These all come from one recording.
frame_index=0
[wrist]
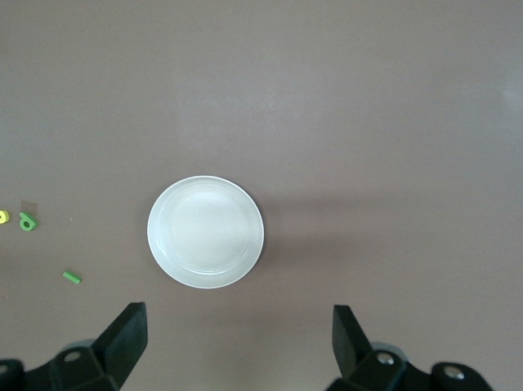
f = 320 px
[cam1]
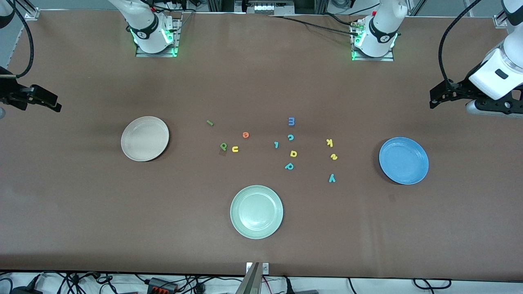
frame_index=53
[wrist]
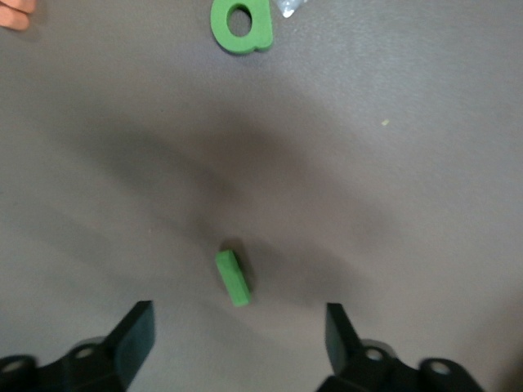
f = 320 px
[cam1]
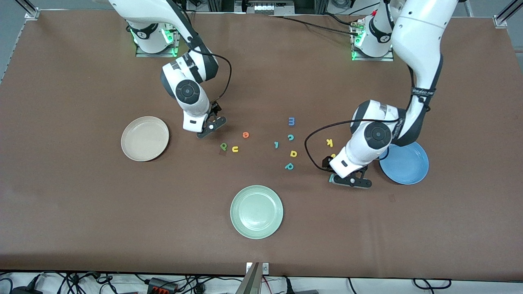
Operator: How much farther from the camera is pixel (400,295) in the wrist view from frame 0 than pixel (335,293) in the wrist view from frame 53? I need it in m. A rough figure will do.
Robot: 0.40
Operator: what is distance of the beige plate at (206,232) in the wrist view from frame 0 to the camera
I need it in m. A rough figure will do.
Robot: 0.56
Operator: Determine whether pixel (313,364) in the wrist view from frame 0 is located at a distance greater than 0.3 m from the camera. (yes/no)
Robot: yes
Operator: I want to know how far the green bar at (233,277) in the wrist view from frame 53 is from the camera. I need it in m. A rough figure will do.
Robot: 0.17
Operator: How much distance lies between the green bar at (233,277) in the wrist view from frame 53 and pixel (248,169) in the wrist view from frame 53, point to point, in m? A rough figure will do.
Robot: 0.06
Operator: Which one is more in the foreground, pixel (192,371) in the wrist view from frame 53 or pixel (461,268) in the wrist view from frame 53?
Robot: pixel (461,268) in the wrist view from frame 53
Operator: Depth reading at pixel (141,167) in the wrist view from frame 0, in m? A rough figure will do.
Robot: 0.55
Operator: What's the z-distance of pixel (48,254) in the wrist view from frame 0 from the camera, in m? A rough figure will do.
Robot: 0.57
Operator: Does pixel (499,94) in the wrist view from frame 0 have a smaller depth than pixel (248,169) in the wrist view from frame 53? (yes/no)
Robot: no
